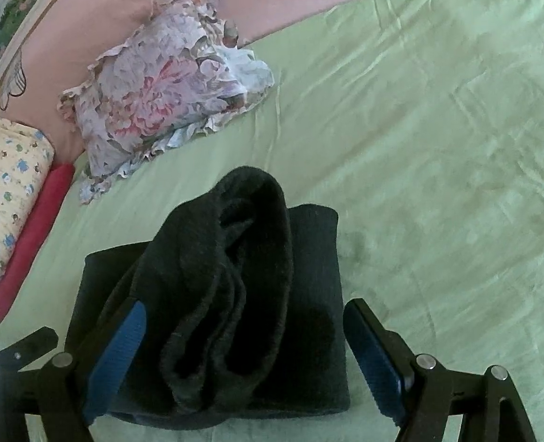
what is distance of the green bed at <457, 147> to the camera
Roughly is fine. Roughly 189mm.
Please estimate how far the green bed at <457, 147> lies from the floral pillow at <162, 101>. Roughly is fine. Roughly 421mm.
Under 80mm from the camera, the surface at <435, 220>? No.
Work out how far the floral pillow at <162, 101> is from the camera's viewpoint. Roughly is fine. Roughly 420mm.
Estimate the distance between the camera and the surface at <423, 47>. Roughly is fine. Roughly 283mm.
